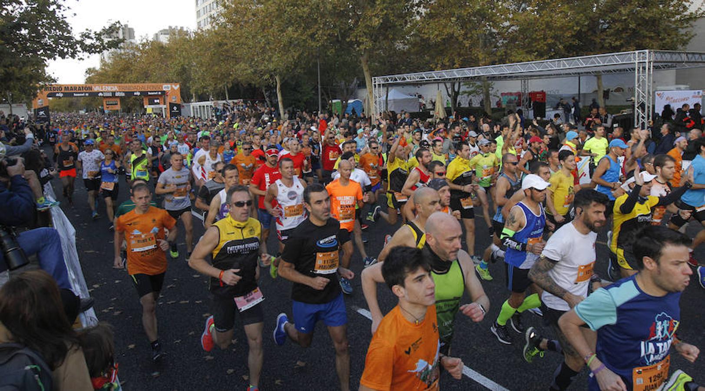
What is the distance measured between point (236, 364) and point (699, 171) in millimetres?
6579

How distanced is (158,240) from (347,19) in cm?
2617

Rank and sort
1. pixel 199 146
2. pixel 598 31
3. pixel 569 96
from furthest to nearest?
pixel 569 96 → pixel 598 31 → pixel 199 146

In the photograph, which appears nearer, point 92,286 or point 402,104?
point 92,286

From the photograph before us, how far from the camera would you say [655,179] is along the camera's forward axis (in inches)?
239

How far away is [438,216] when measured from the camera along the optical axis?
3.44 meters

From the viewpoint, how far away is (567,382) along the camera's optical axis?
154 inches

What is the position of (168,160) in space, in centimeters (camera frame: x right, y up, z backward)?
(-479, 90, -1312)

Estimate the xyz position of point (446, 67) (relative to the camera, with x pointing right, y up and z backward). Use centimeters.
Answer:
(596, 813, -3197)

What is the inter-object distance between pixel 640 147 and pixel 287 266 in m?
7.06

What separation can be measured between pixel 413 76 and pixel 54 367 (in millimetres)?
25545

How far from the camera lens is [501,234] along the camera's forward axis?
209 inches

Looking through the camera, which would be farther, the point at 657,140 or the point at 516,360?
the point at 657,140

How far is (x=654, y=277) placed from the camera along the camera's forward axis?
2898mm

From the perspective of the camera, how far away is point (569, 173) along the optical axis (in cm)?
739

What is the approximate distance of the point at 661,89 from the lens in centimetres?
2392

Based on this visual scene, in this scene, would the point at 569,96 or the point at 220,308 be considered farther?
the point at 569,96

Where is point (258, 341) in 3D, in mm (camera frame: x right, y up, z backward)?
(-832, -1291, -4441)

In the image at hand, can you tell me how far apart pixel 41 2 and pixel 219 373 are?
600 inches

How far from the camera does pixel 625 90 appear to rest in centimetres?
3266

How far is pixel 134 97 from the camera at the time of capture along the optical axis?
255 ft

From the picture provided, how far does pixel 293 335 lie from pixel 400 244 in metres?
1.50

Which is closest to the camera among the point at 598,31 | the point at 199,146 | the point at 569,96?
the point at 199,146
